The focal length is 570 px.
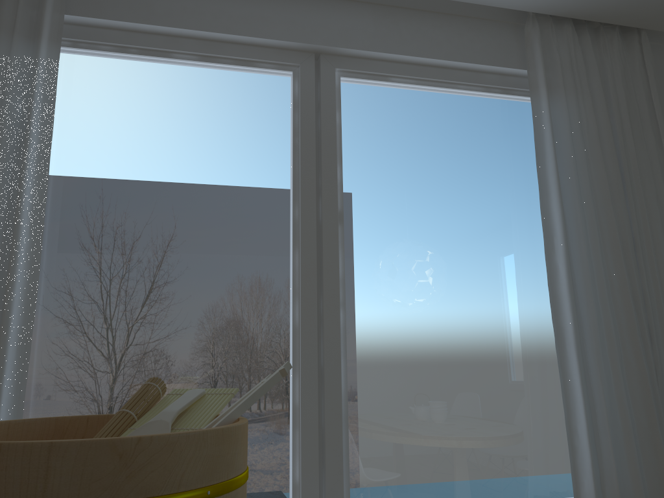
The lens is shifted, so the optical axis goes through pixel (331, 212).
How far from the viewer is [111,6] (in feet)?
7.32

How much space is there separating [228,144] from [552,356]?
1.60m

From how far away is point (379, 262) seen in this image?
91.5 inches

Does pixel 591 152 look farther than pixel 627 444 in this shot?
Yes

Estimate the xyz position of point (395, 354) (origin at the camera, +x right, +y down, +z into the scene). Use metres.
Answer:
(0.25, 0.55, 2.24)

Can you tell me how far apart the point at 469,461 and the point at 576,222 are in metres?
1.06

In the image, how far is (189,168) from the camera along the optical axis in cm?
223

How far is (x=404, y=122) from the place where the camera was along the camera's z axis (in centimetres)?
252

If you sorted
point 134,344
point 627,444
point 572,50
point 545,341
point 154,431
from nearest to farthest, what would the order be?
point 154,431 → point 134,344 → point 627,444 → point 545,341 → point 572,50

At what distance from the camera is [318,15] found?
2450 mm

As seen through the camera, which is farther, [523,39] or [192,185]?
[523,39]

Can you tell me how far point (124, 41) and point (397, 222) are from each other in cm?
132

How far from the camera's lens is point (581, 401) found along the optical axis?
2.19 m

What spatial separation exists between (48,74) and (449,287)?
174cm

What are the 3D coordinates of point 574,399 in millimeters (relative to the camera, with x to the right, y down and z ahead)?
(936, 718, 2211)

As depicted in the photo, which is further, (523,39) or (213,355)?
(523,39)

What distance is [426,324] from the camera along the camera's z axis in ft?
7.56

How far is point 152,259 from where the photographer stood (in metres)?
2.11

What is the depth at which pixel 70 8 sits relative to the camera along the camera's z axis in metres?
2.19

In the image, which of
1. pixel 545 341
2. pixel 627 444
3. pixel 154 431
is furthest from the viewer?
pixel 545 341

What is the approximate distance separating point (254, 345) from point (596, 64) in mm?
1988

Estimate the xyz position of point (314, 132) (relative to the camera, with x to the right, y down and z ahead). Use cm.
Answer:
(-7, -33, 237)

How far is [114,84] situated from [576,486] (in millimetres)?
2326
